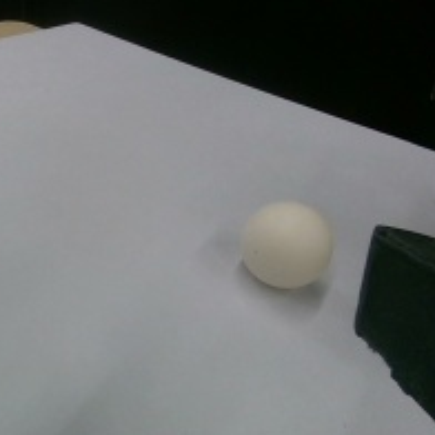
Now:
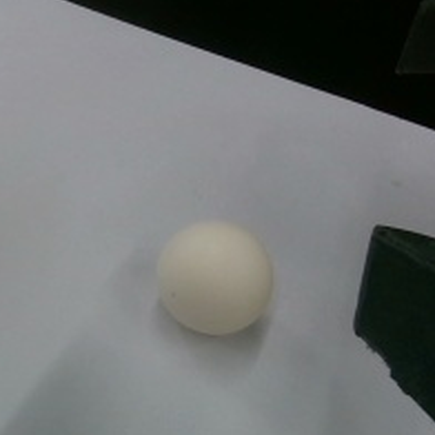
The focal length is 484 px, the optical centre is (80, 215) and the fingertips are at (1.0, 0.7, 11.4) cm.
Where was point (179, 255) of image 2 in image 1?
[262, 223]
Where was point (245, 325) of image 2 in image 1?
[310, 280]
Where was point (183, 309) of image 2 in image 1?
[261, 266]
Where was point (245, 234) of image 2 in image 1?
[314, 211]
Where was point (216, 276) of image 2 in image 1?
[290, 237]
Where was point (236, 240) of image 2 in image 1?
[307, 214]
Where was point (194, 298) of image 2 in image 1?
[272, 254]
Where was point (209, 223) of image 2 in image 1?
[284, 202]
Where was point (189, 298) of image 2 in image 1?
[268, 256]
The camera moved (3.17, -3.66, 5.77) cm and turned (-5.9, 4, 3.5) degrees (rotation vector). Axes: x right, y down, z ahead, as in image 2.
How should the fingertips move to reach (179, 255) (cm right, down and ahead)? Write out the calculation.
Match in image 1: (262, 223)
Lens distortion: small
With the camera's turn undone = (262, 223) rotated by (5.9, -4, -3.5) degrees = (224, 164)
Parallax in y = 164 - 255 = -91 px
Pixels from centre = 164 - 215 = -51 px
Depth = (focal length * move down - pixels from centre * move ahead) / parallax = (484 * (-3.66) - (-51) * 5.77) / (-91) = (-1771.44 - (-294.27)) / (-91) = -1477.17 / (-91) = 16.2 cm
Right of the camera = (x - centre x) * depth / focal length = (179 - 80) * 16.2 / 484 = 3.3 cm
Down from the camera = (y - centre y) * depth / focal length = (255 - 215) * 16.2 / 484 = 1.3 cm
Offset = (right, down, depth) - fingertips = (3.3, 1.3, 16.2) - (1.0, 0.7, 11.4) = (2.3, 0.6, 4.8) cm
Would the fingertips close on that exact spot? no
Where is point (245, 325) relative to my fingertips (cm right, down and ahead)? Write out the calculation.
Match in image 1: (310, 280)
Lens distortion: small
With the camera's turn undone = (310, 280) rotated by (5.9, -4, -3.5) degrees = (270, 216)
Parallax in y = 216 - 325 = -109 px
Pixels from centre = 216 - 215 = 1 px
Depth = (focal length * move down - pixels from centre * move ahead) / parallax = (484 * (-3.66) - 1 * 5.77) / (-109) = (-1771.44 - 5.77) / (-109) = -1777.21 / (-109) = 16.3 cm
Right of the camera = (x - centre x) * depth / focal length = (245 - 80) * 16.3 / 484 = 5.6 cm
Down from the camera = (y - centre y) * depth / focal length = (325 - 215) * 16.3 / 484 = 3.7 cm
Offset = (right, down, depth) - fingertips = (5.6, 3.7, 16.3) - (1.0, 0.7, 11.4) = (4.6, 3.0, 4.9) cm
Would the fingertips close on that exact spot? no
